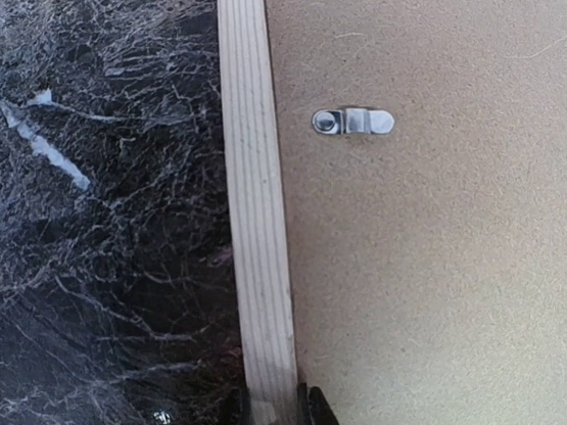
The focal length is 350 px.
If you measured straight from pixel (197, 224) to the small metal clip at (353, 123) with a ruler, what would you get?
About 5.8 cm
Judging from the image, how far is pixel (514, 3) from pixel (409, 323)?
About 14.2 cm
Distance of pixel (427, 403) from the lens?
About 10.2 cm
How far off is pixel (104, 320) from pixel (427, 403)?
About 11.4 cm
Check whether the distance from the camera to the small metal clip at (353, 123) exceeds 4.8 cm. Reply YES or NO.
YES
